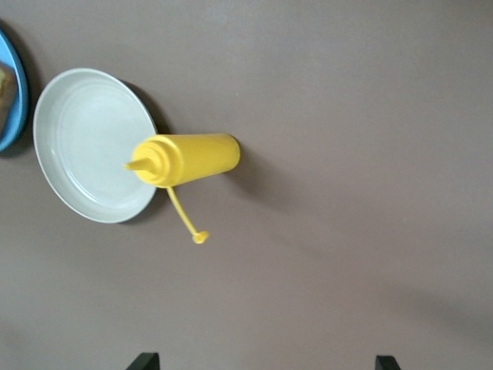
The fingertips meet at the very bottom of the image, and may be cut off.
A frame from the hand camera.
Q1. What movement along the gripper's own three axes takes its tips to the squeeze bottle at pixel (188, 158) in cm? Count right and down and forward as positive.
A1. -8.6, -10.5, 19.0

